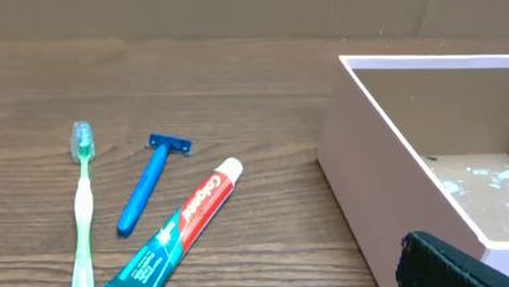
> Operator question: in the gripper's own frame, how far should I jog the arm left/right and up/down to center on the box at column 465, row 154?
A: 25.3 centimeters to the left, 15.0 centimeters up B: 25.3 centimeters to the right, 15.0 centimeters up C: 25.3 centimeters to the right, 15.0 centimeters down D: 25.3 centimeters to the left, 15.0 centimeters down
C
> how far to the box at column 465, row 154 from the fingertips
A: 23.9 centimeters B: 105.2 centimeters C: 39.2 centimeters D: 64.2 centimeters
C
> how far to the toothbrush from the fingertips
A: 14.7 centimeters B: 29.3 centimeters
B
